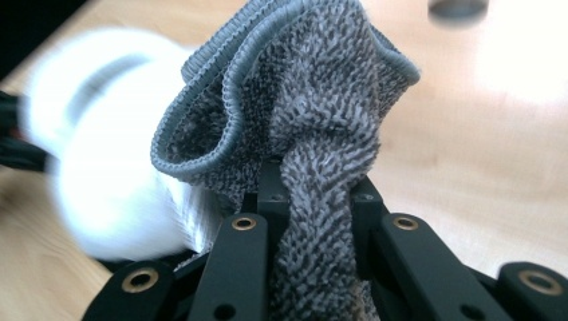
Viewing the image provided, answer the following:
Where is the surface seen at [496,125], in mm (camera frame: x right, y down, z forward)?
(154, -25, 209)

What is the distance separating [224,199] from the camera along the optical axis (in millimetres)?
104

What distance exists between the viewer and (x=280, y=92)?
0.275 ft

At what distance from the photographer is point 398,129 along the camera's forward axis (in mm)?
229

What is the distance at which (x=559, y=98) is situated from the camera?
0.676 feet

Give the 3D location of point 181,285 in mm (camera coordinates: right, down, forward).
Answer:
(-22, 28, 63)

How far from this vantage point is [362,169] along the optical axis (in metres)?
0.079

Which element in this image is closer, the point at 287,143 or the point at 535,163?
the point at 287,143

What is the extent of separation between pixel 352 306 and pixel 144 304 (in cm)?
4.7

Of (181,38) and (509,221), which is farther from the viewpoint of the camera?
(181,38)

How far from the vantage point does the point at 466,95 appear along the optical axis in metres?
0.227

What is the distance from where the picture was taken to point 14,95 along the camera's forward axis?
263 millimetres

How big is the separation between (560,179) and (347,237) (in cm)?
19.2

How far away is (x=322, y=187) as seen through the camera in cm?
7.5

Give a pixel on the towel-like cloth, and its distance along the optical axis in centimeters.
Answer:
(302, 121), 7.9 centimeters

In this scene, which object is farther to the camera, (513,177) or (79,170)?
(513,177)

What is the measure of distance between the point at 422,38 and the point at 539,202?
16.8cm

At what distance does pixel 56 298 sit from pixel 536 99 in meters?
0.404
